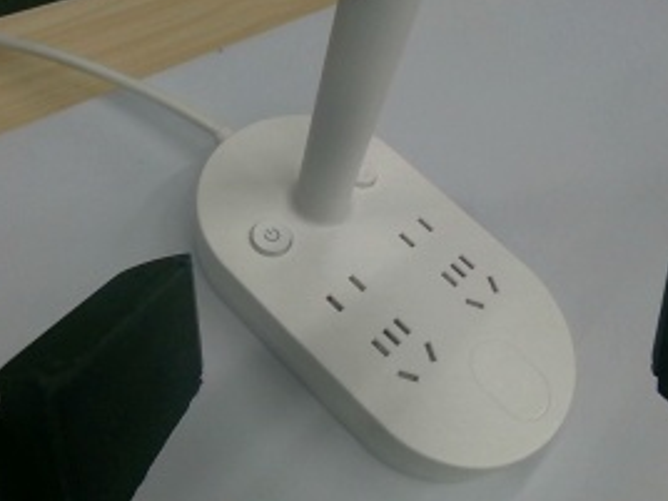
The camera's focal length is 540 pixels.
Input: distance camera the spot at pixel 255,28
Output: 35.2cm
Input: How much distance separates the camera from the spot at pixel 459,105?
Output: 32.2cm
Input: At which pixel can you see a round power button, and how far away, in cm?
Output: 272,238, 21.1cm
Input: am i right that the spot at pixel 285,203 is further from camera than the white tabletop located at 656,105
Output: nope
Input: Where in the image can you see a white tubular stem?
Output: 352,95
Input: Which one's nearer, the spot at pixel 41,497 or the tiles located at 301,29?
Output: no tiles in this image
